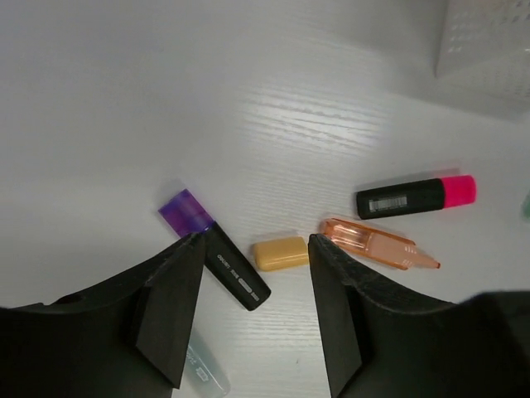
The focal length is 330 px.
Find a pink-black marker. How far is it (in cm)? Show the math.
Pixel: (436, 194)
Opposite edges: (414, 182), (418, 212)
Span in pixels = sqrt((418 - 414)^2 + (212 - 182)^2) = 30 px
True span: about 2.5 cm
Depth = focal length * true span / span in pixels = 330 * 2.5 / 30 = 27.5 cm
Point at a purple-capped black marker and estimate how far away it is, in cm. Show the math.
Pixel: (185, 215)
Opposite edges: (171, 199), (262, 302)
Span in pixels = sqrt((262 - 171)^2 + (302 - 199)^2) = 137 px
True span: about 10.2 cm
Depth = focal length * true span / span in pixels = 330 * 10.2 / 137 = 24.6 cm
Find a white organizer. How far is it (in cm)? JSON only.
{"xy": [484, 53], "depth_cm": 22.6}
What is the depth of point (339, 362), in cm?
9.2
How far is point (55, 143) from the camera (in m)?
0.218
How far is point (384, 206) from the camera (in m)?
0.261
